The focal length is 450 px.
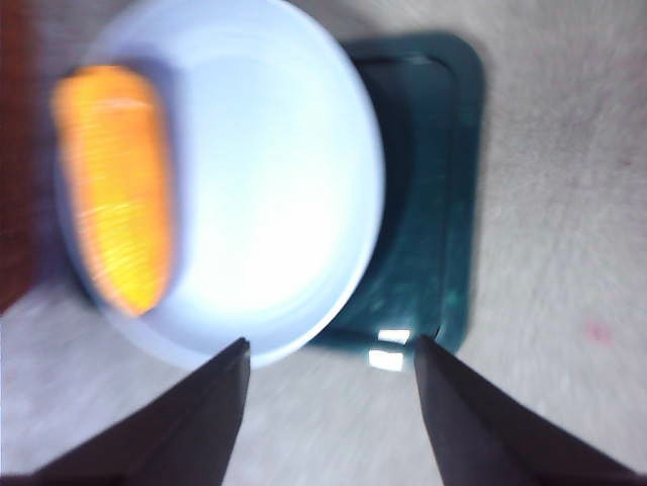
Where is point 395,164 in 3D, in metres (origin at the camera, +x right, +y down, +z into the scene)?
(0.032, -0.039, 0.228)

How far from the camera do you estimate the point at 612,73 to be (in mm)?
192

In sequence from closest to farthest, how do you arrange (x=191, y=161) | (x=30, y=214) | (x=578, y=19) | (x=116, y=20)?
(x=578, y=19), (x=191, y=161), (x=116, y=20), (x=30, y=214)

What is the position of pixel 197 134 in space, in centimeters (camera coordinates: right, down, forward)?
(-7.8, -6.3, 26.7)

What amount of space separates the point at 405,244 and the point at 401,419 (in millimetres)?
93

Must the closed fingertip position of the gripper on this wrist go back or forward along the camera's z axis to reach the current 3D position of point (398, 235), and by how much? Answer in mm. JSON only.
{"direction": "forward", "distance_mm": 107}

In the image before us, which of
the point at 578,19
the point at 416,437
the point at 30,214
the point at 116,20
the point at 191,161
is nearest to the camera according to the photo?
the point at 578,19

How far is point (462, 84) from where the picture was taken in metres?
0.208

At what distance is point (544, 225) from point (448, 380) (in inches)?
5.47

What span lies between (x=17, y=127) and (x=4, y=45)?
53 millimetres

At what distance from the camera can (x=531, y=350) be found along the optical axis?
214 millimetres

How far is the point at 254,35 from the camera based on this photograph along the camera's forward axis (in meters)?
0.235

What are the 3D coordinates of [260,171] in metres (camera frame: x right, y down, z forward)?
(-0.040, -0.039, 0.254)

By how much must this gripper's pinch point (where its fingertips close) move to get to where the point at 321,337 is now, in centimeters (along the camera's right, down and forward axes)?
(-0.6, 2.4, 12.9)

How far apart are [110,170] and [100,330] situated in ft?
0.446

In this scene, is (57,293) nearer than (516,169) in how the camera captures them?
No

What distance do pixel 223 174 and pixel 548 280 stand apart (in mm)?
179

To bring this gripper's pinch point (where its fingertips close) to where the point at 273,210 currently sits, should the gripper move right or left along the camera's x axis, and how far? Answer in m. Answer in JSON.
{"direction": "left", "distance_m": 0.033}

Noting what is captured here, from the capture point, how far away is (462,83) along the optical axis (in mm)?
208

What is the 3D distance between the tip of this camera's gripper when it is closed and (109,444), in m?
0.062

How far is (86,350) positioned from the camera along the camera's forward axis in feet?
1.078

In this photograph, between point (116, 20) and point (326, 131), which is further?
point (116, 20)

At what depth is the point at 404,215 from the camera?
0.748 feet

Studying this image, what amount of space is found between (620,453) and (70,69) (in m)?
0.388

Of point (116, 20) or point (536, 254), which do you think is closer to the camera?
point (536, 254)

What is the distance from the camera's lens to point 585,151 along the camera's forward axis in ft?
0.652

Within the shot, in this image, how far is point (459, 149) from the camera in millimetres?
213
